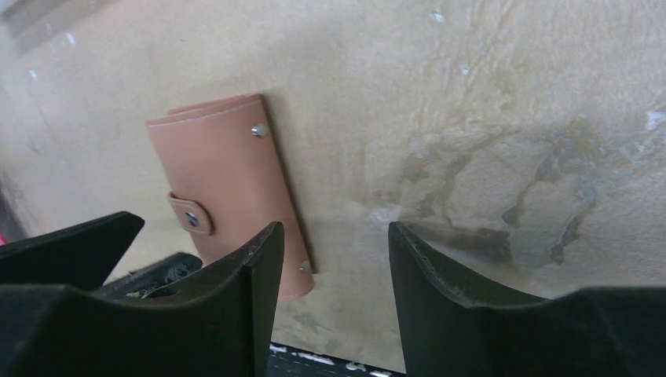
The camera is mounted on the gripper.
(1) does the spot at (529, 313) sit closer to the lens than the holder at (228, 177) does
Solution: Yes
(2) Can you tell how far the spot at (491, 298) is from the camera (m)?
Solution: 0.068 m
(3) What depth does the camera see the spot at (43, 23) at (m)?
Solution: 0.214 m
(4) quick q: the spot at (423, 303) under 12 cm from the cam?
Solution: Yes
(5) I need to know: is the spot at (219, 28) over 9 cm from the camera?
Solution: Yes
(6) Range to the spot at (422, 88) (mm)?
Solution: 122 mm
